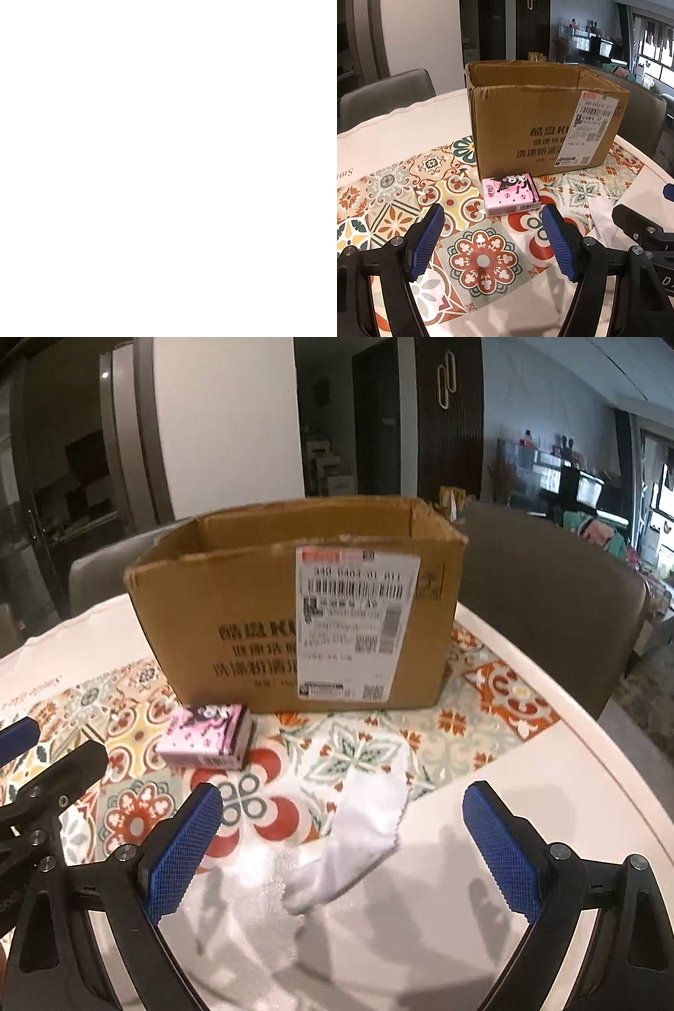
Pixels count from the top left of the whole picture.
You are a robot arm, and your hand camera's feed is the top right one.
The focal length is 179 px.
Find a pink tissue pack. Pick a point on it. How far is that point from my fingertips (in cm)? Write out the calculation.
Where the fingertips would meet: pixel (492, 207), depth ≈ 13.1 cm
Pink tissue pack: pixel (511, 197), depth ≈ 22.0 cm
Ahead = object depth - fingertip depth = 22.0 - 13.1 = 8.9 cm
Right of the fingertips ≈ 2.3 cm
Down from the fingertips ≈ 1.0 cm
Straight-line distance = √(ahead² + right² + down²) = √(8.9² + 2.3² + 1.0²) = 9.2 cm
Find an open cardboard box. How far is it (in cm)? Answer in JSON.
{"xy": [541, 120], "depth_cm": 20.4}
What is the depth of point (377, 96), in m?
0.493
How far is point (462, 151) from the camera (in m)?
0.336
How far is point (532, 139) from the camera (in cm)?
22.1
